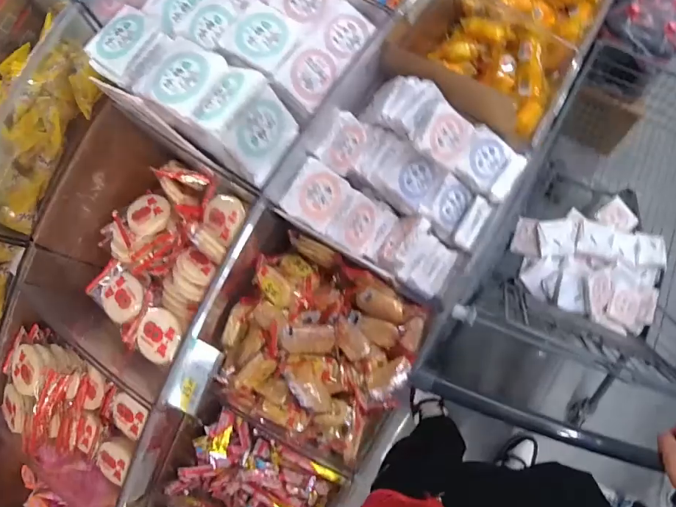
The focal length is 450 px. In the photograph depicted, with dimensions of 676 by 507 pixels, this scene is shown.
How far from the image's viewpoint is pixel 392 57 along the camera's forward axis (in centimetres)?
69.4

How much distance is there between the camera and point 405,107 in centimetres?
65.1

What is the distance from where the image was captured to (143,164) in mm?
818

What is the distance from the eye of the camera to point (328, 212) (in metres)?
0.684

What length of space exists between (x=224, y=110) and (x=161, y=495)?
25.89 inches

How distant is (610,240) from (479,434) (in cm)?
70.6

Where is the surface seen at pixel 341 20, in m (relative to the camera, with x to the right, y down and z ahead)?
(-0.010, -0.323, 0.577)

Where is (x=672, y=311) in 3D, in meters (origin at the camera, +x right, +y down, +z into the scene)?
(0.730, 0.142, 0.796)

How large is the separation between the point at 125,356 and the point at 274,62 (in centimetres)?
50.4

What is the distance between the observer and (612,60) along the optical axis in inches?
38.21

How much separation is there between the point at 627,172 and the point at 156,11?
4.314 feet

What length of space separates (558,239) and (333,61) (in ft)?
2.207

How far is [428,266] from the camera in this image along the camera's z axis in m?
0.737

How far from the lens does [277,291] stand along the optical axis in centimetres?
65.2

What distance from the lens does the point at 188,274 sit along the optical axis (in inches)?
25.79

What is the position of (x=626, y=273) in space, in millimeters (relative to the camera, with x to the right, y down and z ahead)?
(657, 53, 886)

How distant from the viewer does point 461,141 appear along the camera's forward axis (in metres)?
0.662
